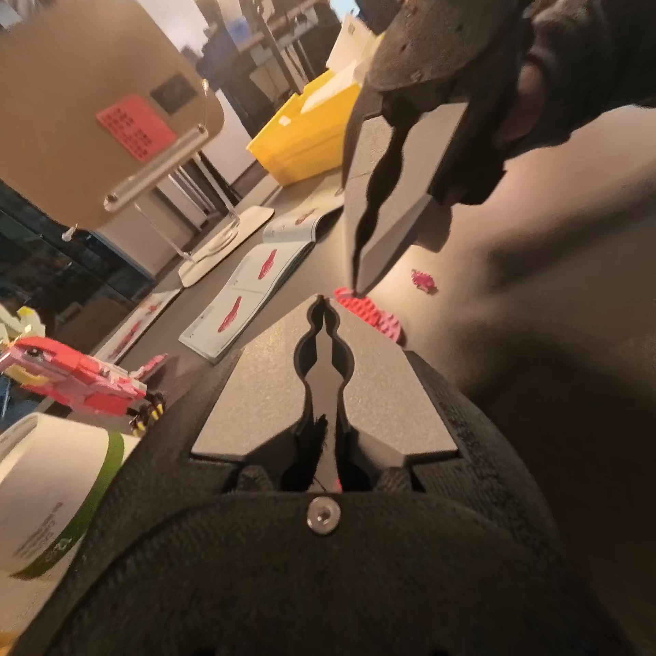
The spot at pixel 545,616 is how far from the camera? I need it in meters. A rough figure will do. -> Looks like 0.04 meters.
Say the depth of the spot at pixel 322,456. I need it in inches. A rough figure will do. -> Looks like 7 inches.
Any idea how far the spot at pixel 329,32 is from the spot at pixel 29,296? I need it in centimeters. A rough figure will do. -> About 435 centimeters, straight-line.
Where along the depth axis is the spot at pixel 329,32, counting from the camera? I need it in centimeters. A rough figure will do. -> Around 246 centimeters.
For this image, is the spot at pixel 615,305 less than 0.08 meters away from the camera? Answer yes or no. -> no
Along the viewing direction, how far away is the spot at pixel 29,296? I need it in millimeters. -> Looks like 3316 millimeters.
